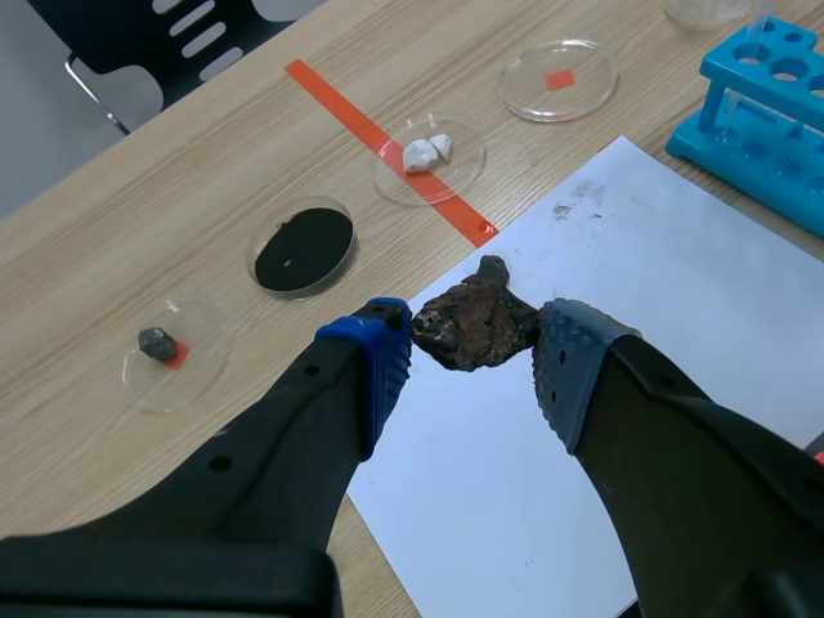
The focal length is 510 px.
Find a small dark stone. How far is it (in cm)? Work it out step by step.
Position in the image: (156, 341)
Opposite edges: (143, 330), (171, 359)
Apparent size = √((171 − 143)² + (359 − 330)²) = 40 px
True size ≈ 3.0 cm
Depth = focal length × true size / apparent size = 510 × 3.0 / 40 = 38.2 cm
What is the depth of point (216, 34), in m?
1.065
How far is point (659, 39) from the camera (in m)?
0.412
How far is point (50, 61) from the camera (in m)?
0.920
